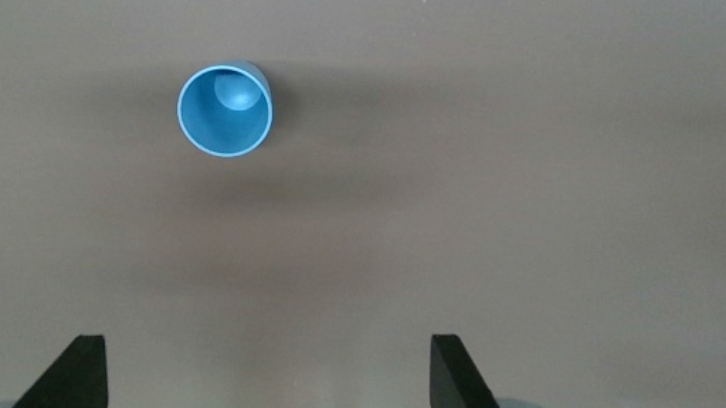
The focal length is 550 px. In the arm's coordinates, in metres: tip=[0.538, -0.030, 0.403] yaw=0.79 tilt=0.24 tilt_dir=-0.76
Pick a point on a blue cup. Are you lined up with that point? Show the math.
Blue cup: pixel (226, 98)
Going straight down, the gripper lands at: (291, 71)
Error right in the picture ≈ -0.067 m
Error up in the picture ≈ -0.025 m
Picture right, in the arm's axes = (cos(yaw), sin(yaw)) = (cos(0.79), sin(0.79)) = (0.704, 0.710)
Picture up, in the arm's axes = (-sin(yaw), cos(yaw)) = (-0.710, 0.704)
Move = error right × picture right + error up × picture up = -0.067 × (0.704, 0.710) + (-0.025) × (-0.710, 0.704) = (-0.029, -0.065) m
New position = tip + move = (0.538, -0.030) + (-0.029, -0.065) = (0.509, -0.095) m
Length of the move = √((-0.029)² + (-0.065)²) = 0.071 m
Lined up (within 0.02 m)? 0.071 ≥ 0.02, so no
